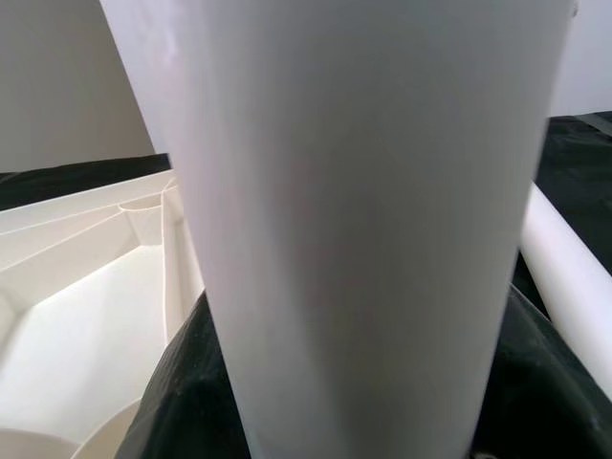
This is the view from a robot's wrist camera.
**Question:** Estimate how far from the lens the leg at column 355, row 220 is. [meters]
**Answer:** 0.046

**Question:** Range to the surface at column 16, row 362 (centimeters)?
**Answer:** 22.0

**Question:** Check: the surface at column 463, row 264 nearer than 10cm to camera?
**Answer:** yep

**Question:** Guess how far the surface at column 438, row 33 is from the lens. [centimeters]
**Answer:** 3.9

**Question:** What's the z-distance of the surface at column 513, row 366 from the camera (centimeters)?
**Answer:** 6.0

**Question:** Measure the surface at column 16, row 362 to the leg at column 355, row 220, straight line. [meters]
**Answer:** 0.257

